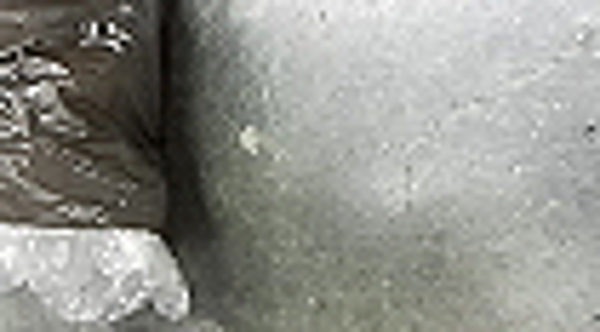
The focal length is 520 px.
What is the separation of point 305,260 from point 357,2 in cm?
17.7

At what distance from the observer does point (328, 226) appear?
14.12 inches

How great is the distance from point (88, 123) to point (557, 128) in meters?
0.272

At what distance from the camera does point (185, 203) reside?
42.4 cm

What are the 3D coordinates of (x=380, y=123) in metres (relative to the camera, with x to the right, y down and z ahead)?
(0.050, -0.027, 0.339)

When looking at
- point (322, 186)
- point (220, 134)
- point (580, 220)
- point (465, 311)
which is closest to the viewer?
point (580, 220)

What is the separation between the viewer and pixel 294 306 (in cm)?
37.4

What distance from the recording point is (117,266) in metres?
0.353

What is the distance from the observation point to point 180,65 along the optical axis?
1.381 feet

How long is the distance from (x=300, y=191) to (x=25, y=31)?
0.672 feet

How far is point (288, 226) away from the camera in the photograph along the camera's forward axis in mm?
374

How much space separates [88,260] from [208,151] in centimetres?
12.4

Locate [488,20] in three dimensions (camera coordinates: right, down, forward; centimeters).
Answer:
(10.4, -8.1, 30.6)

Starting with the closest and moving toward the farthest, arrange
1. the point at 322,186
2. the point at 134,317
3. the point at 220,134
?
the point at 322,186, the point at 220,134, the point at 134,317

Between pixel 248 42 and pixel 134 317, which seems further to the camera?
pixel 134 317

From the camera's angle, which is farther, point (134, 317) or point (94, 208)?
point (134, 317)

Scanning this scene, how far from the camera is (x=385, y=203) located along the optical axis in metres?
0.338

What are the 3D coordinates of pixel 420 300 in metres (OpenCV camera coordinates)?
(0.075, 0.085, 0.328)

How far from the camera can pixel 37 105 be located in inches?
12.07

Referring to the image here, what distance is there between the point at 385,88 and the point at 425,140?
0.042 metres

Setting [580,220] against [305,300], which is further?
[305,300]

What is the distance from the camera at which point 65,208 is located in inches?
12.56

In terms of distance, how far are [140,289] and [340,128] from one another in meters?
0.182
